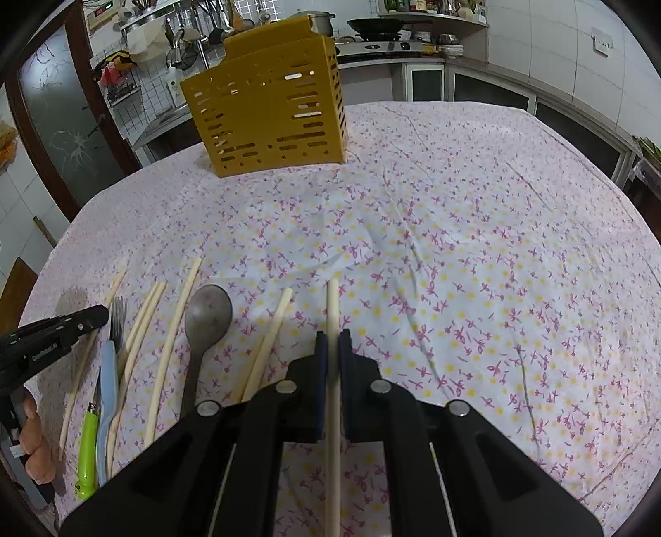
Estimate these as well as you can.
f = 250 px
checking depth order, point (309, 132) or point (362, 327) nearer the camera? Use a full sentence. Depth-wise, of point (309, 132) and point (362, 327), the nearer is point (362, 327).
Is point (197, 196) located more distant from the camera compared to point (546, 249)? Yes
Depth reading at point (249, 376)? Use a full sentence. The distance from the camera to point (249, 376) is 0.120 m.
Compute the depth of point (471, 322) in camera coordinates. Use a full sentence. Point (471, 322) is at a depth of 0.118 m.
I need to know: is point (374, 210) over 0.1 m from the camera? Yes
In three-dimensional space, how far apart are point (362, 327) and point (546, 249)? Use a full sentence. distance from point (362, 327) to point (546, 249) is roughly 0.145 m
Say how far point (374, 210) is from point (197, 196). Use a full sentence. The 3D distance between point (374, 210) and point (197, 196) comes to 0.193 m.
